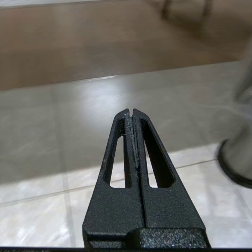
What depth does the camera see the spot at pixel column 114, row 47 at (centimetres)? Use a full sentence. The z-distance from the camera to the spot at pixel column 114, row 47 is 151.6 centimetres.
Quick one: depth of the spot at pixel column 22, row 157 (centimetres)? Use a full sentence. In camera coordinates, the spot at pixel column 22, row 157 has a depth of 89.2 centimetres.
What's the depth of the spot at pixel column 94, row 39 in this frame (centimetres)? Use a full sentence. Seen from the camera, the spot at pixel column 94, row 39 lies at a depth of 156.6 centimetres.
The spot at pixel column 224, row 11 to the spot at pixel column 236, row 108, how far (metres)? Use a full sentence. The distance from the spot at pixel column 224, row 11 to the spot at pixel column 236, row 108 is 1.297 metres.
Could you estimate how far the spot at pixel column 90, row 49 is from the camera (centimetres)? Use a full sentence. The camera is separated from the spot at pixel column 90, row 49 by 147.5 centimetres.
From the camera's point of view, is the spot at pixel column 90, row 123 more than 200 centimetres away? no
